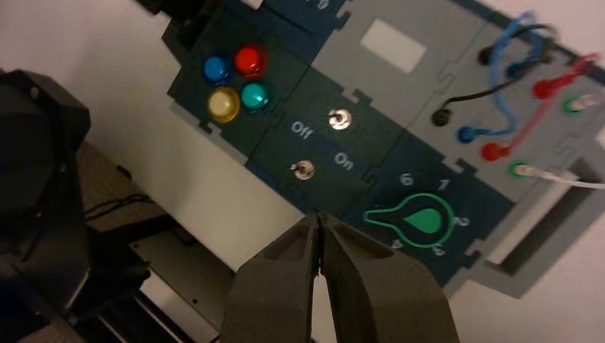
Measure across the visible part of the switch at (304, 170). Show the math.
Actual size ≈ 2.1 cm
Edge pixels: (292, 170), (314, 170)
Size in pixels = 314 - 292 = 22 px
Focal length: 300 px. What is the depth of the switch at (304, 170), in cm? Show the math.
Depth = focal length × actual size / size in pixels = 300 × 2.1 / 22 = 28.6 cm
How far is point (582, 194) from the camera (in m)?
0.222
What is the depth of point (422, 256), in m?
0.248
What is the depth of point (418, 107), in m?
0.245
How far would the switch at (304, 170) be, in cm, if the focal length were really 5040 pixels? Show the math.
Depth = focal length × actual size / size in pixels = 5040 × 2.1 / 22 = 481.1 cm
